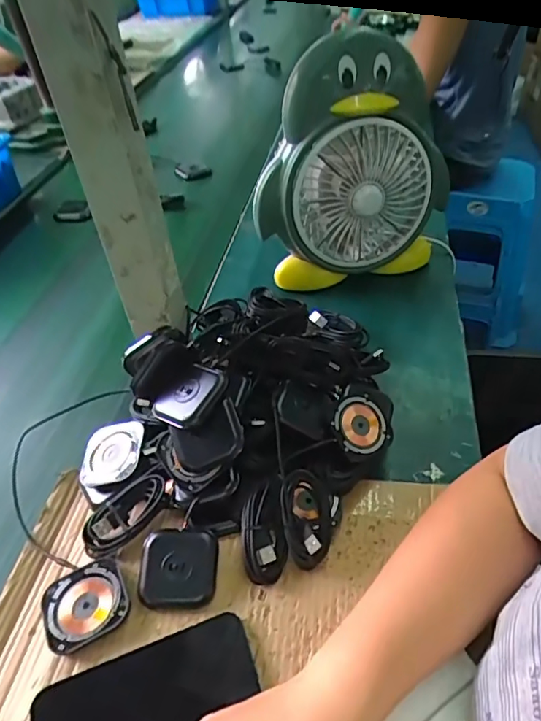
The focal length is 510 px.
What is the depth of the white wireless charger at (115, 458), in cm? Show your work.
Endpoints: (110, 424), (110, 484)
True size ≈ 5.6 cm
Size in pixels = 484 - 424 = 60 px
Distance from the camera = focal length · true size / size in pixels = 510 · 5.6 / 60 = 47.6 cm
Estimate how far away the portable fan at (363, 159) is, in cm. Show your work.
Endpoints: (343, 28), (343, 280)
True size ≈ 31.7 cm
Size in pixels = 280 - 28 = 252 px
Distance from the camera = focal length · true size / size in pixels = 510 · 31.7 / 252 = 64.2 cm
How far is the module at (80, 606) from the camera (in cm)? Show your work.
Endpoints: (43, 627), (125, 586)
True size ≈ 7.0 cm
Size in pixels = √((125 - 43)² + (627 - 586)²) = 92 px
Distance from the camera = focal length · true size / size in pixels = 510 · 7.0 / 92 = 38.8 cm
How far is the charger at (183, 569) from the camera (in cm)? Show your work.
Endpoints: (139, 569), (217, 569)
True size ≈ 6.2 cm
Size in pixels = 217 - 139 = 78 px
Distance from the camera = focal length · true size / size in pixels = 510 · 6.2 / 78 = 40.5 cm
